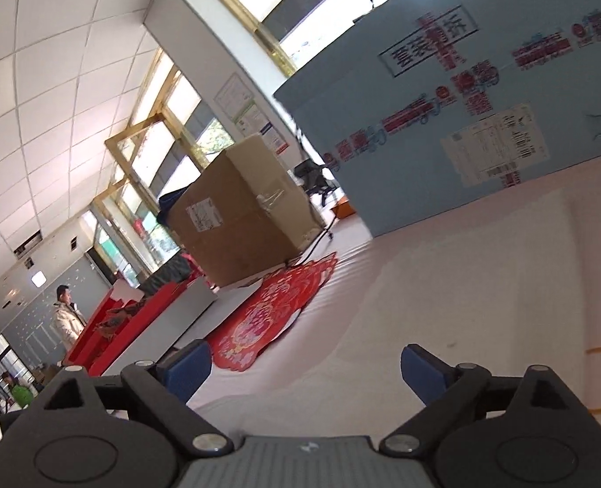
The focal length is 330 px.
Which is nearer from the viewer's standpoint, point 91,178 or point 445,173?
point 445,173

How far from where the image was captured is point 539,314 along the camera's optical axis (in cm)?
18.0

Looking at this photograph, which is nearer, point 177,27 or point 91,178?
point 177,27

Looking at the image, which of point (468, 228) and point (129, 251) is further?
point (129, 251)

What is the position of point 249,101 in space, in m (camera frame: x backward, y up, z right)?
(-1.982, 0.928, -0.328)

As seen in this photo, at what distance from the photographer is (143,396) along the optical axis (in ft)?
0.216

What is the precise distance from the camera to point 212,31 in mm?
1788

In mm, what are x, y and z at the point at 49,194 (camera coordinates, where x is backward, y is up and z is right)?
(-3228, 691, -3146)

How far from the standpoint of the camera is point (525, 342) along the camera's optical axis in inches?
6.74

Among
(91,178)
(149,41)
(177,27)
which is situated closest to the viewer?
(177,27)

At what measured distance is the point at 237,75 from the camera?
6.246 ft

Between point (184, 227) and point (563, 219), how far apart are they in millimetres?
879

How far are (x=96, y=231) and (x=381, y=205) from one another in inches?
243.80

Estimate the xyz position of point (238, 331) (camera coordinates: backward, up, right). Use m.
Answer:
(-0.528, -0.144, -0.103)

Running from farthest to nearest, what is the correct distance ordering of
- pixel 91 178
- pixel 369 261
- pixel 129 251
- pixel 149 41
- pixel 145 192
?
pixel 129 251 > pixel 91 178 > pixel 145 192 > pixel 149 41 > pixel 369 261

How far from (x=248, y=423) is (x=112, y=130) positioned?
3906 millimetres

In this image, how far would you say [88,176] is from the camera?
3723 mm

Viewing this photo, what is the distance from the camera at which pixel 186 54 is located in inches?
78.07

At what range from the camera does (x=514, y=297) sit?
21.0cm

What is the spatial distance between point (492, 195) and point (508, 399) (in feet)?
1.210

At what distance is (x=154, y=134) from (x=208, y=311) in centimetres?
347.4

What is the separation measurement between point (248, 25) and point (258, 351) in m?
2.395

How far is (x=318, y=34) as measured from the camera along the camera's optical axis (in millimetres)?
2459
